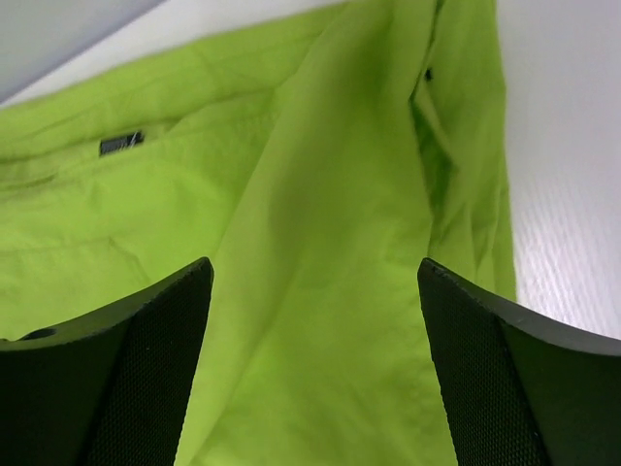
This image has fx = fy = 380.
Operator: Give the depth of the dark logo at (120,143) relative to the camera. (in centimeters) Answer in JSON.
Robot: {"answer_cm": 31.1}
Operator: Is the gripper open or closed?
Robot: Open
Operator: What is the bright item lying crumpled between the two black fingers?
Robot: A piece of green fabric
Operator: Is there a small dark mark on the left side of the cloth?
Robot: Yes, there is a small dark mark on the left side of the cloth.
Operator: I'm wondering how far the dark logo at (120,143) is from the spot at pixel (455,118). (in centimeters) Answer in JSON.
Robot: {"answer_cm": 25.8}
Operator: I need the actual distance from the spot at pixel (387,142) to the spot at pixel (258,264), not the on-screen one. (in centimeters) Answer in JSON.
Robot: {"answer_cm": 11.3}
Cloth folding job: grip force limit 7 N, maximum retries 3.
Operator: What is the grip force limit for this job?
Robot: 7 N
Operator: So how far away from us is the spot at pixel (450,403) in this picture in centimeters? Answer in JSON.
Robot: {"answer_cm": 11.0}
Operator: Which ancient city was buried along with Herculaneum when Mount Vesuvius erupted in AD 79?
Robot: Pompeii was buried along with Herculaneum by the eruption.
